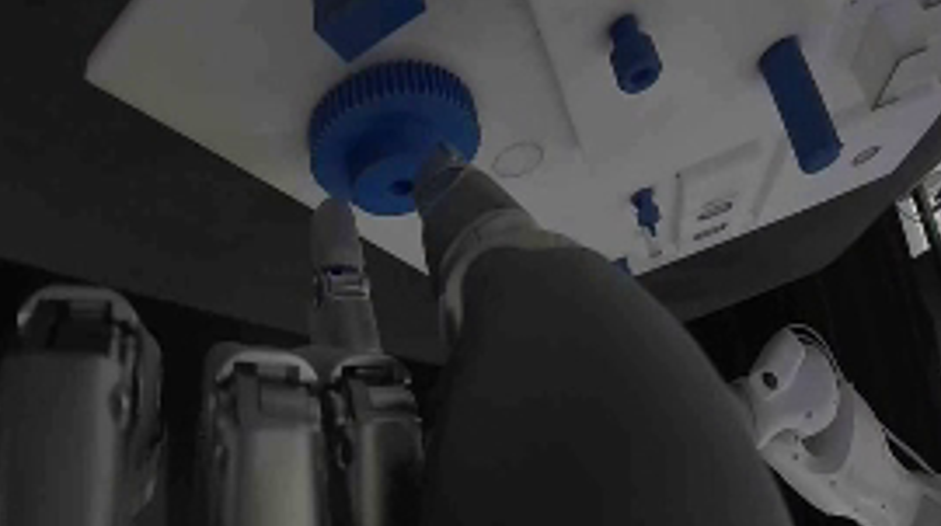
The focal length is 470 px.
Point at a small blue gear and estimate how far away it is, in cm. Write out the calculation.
Pixel: (367, 137)
Edge pixels: (326, 186), (457, 77)
Size in the image = √((457 − 326)² + (186 − 77)²) = 170 px
Real size ≈ 5.4 cm
Distance = focal length × real size ÷ size in the image = 470 × 5.4 ÷ 170 = 14.9 cm
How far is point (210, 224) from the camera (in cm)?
20.3
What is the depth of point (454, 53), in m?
0.14
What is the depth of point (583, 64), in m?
0.13
